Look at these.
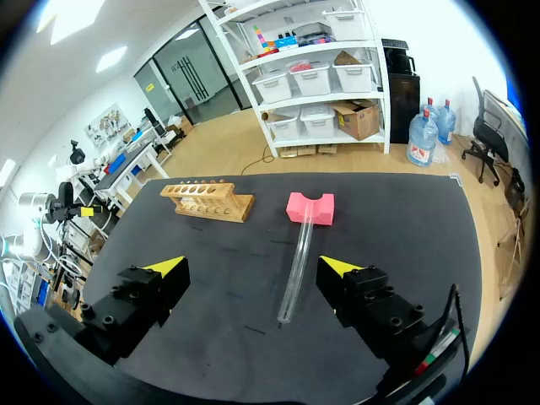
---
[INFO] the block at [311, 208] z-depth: 11.9 inches.
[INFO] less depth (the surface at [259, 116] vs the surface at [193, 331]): The surface at [193, 331].
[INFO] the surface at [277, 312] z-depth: 9.1 inches.
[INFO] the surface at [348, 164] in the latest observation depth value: 55.1 inches.
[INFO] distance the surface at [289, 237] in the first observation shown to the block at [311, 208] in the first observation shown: 2.6 inches.
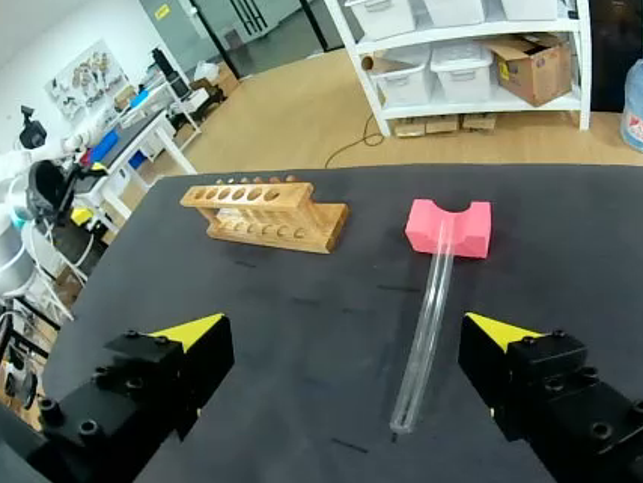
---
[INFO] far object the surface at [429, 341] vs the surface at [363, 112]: The surface at [363, 112].
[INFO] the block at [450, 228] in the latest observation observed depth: 11.7 inches.
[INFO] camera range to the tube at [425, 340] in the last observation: 10.2 inches.
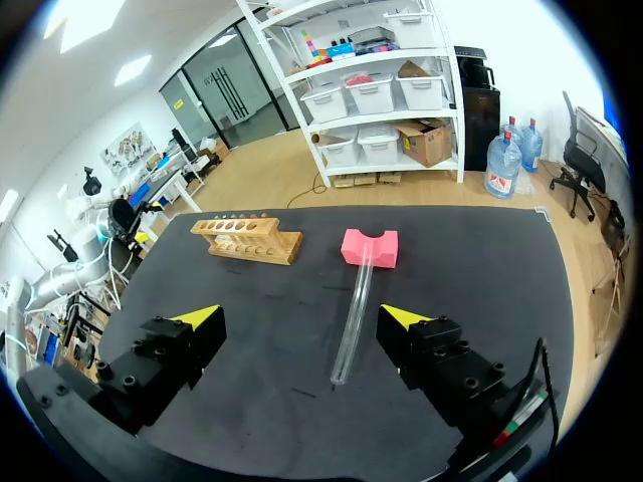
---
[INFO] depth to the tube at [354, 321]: 10.1 inches.
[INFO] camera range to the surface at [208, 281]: 16.9 inches.
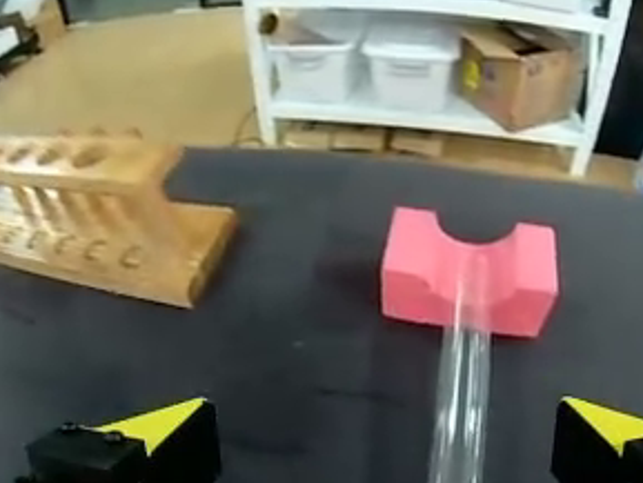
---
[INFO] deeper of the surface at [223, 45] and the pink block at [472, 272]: The surface at [223, 45].
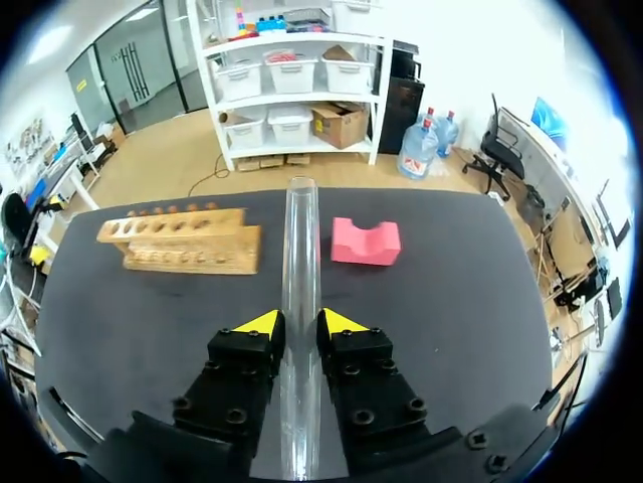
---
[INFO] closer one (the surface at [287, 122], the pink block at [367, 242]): The pink block at [367, 242].
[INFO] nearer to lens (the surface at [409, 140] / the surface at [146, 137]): The surface at [409, 140].
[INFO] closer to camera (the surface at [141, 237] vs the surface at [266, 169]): The surface at [141, 237].
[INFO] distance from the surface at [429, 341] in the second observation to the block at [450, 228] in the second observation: 4.5 inches.
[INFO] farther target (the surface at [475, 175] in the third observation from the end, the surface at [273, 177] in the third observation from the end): The surface at [273, 177] in the third observation from the end.
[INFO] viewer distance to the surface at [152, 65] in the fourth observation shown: 99.3 inches.
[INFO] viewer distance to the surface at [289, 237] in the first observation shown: 12.4 inches.
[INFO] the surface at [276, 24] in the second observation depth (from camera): 126.2 inches.
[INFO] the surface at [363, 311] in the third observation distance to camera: 10.4 inches.
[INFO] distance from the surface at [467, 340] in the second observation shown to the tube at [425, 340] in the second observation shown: 7.0 inches.
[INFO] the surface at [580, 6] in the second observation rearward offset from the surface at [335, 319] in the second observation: 13.5 inches.
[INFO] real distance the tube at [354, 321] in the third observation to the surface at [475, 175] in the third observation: 68.5 inches.
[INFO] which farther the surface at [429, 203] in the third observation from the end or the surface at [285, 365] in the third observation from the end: The surface at [429, 203] in the third observation from the end.
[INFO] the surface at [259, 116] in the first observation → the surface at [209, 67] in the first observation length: 99.6 inches.
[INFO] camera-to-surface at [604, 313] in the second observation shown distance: 7.6 inches.
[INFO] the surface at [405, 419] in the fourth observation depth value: 7.7 inches.
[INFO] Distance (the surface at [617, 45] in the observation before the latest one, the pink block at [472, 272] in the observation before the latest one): 53.5 inches.
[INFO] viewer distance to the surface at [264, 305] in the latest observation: 9.4 inches.
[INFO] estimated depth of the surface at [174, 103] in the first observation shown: 152.0 inches.
